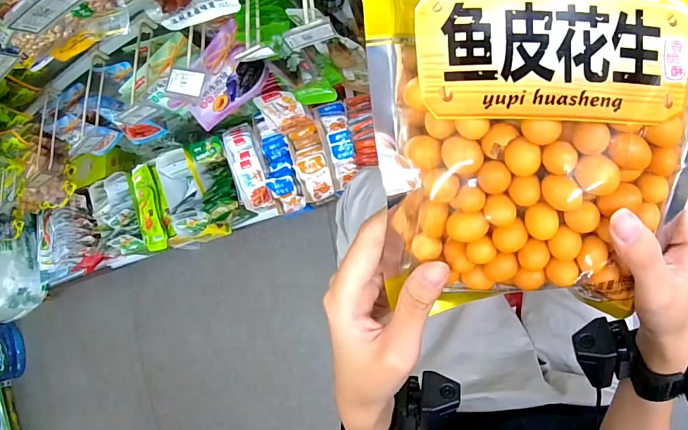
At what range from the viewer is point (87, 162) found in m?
1.179

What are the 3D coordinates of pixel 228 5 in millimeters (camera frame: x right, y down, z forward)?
(-141, -232, 432)

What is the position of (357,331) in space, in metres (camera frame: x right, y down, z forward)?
(0.006, 0.061, 0.225)

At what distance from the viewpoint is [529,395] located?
0.423 m

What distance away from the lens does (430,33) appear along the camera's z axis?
0.157m

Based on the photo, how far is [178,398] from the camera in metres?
1.312

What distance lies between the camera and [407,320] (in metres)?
0.217

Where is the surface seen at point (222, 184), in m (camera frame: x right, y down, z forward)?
(-0.289, -0.078, 0.997)

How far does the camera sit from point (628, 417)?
26.8cm

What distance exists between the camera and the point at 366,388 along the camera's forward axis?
242 mm

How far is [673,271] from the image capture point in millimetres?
175

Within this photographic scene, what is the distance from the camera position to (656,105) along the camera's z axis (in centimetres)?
13.7
